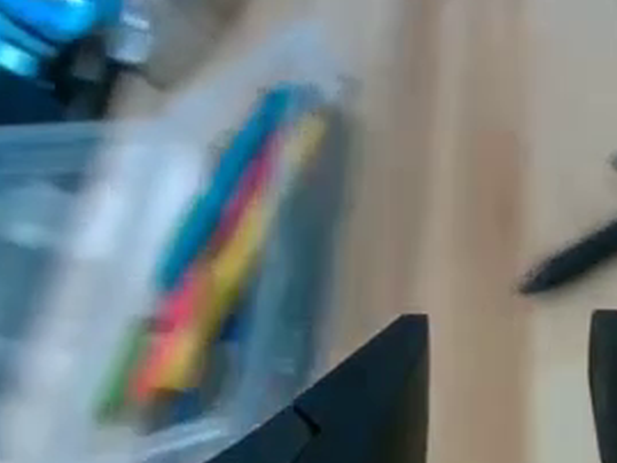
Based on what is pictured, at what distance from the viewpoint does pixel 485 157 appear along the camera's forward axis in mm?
275

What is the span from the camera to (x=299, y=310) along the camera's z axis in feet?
0.965

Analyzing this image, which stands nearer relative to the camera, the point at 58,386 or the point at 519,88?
the point at 519,88

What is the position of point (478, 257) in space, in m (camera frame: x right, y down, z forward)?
(0.059, 0.009, 0.253)

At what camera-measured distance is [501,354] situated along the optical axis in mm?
226

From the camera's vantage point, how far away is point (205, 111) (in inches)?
19.78

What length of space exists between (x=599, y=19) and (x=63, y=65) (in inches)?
21.92

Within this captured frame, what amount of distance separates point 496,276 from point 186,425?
0.140 meters

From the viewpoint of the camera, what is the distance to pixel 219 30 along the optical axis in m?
0.550

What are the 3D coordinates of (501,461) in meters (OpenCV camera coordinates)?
(0.055, 0.066, 0.207)

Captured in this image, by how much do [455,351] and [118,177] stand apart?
37.3 centimetres

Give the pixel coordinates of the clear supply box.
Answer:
(51, 260)

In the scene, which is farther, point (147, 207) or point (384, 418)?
point (147, 207)

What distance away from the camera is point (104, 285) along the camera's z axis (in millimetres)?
477

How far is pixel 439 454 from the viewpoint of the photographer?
22.6cm

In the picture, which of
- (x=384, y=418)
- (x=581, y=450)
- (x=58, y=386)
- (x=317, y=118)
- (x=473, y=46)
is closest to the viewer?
(x=384, y=418)

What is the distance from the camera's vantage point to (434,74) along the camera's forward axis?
326 mm

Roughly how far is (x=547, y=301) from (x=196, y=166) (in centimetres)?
28.7
